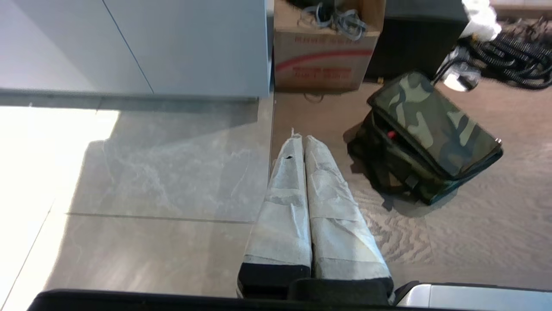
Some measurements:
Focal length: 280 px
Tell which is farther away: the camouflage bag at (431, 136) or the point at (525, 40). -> The more distant is the point at (525, 40).
